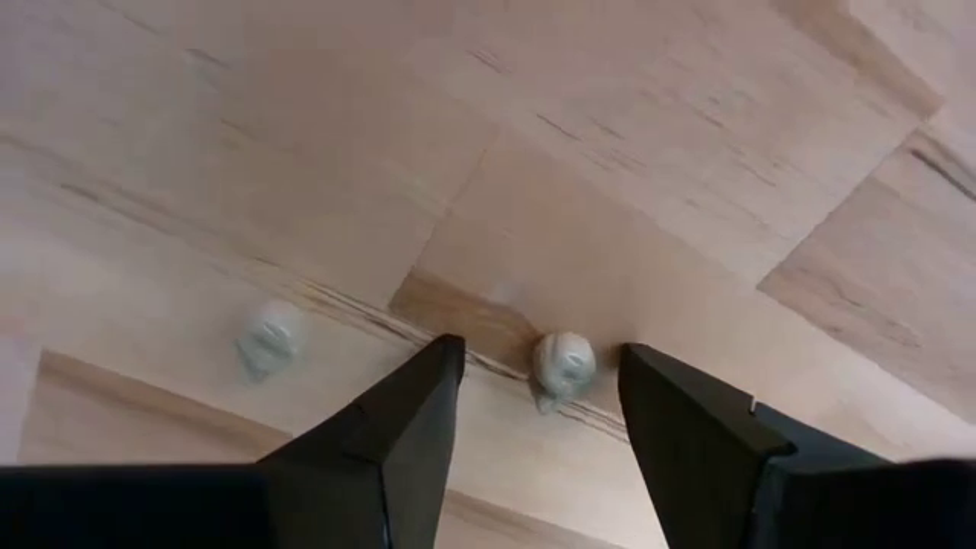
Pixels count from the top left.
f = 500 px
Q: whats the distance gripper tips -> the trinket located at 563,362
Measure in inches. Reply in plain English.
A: Right now, the trinket located at 563,362 is 0.5 in from the gripper tips.
